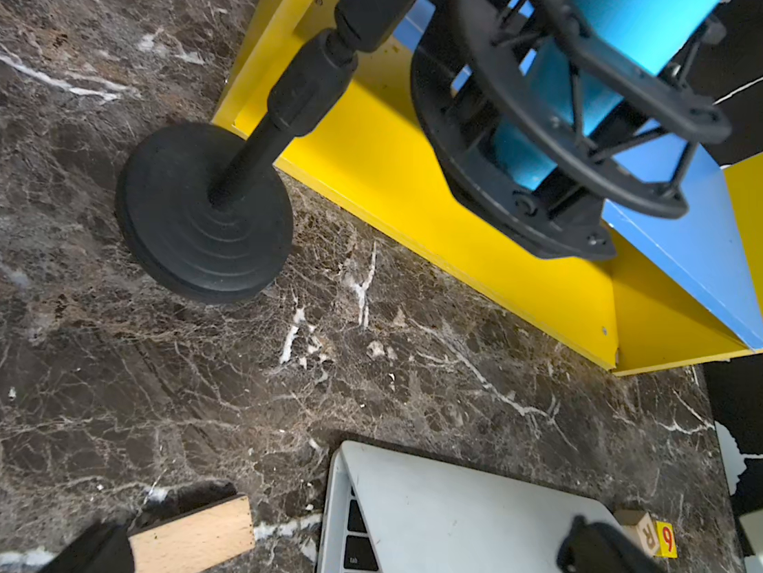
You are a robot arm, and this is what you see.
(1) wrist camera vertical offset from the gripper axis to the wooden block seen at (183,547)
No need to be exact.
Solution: Down by 12 centimeters
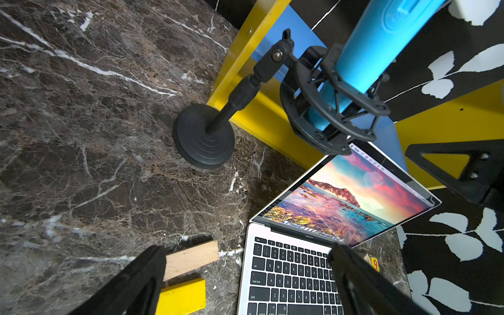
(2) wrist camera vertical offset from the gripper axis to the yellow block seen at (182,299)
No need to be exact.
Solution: Down by 15 centimeters
